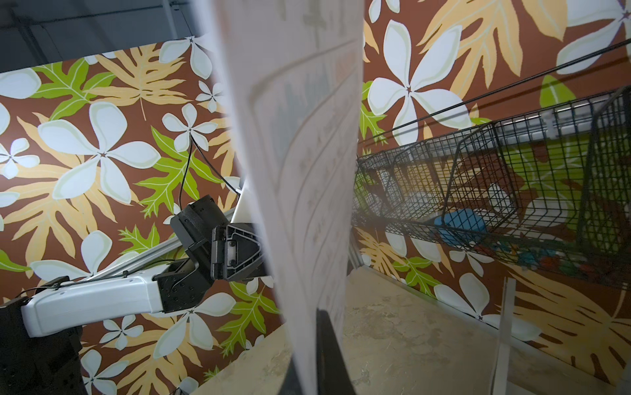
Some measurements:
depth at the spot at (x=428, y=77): 15.1 inches
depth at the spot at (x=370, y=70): 19.0 inches
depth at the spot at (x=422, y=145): 16.3 inches
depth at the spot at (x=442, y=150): 15.1 inches
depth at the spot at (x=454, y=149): 14.4 inches
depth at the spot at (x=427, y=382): 16.9 inches
